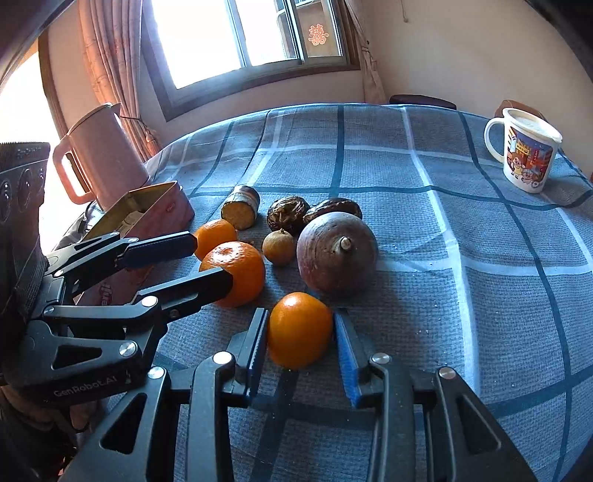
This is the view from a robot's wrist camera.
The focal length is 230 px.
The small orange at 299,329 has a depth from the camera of 10.1 cm.
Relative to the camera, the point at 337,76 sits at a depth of 149.2 cm.
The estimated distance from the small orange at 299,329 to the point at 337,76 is 212.2 cm.
